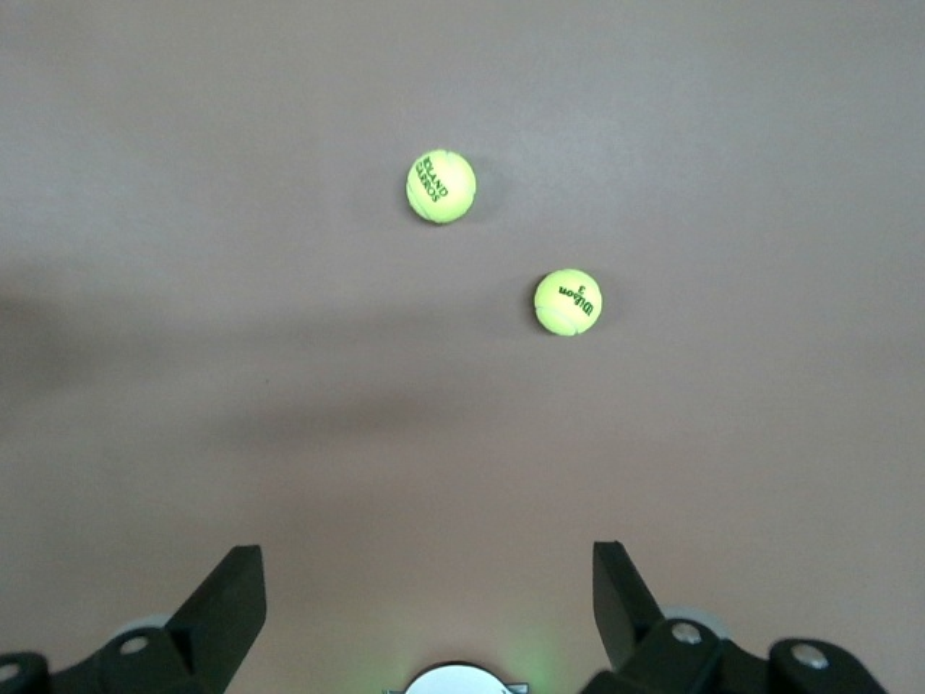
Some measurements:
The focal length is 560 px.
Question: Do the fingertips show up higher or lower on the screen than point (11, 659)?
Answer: higher

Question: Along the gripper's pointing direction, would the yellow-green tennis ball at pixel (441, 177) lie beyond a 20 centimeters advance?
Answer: yes

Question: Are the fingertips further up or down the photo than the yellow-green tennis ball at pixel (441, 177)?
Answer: down

